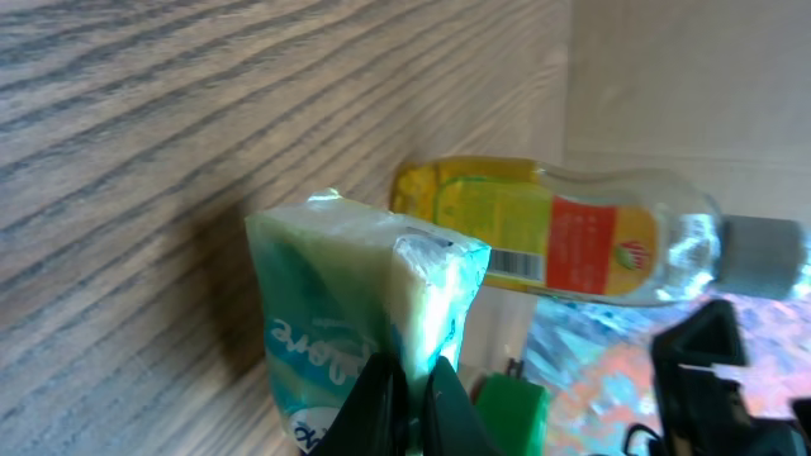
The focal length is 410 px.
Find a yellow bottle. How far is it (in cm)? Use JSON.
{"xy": [606, 238], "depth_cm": 16.4}
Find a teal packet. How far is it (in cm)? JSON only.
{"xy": [370, 276], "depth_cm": 8.4}
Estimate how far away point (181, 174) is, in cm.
10.4
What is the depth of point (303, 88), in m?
0.139
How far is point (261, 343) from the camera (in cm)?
13.6
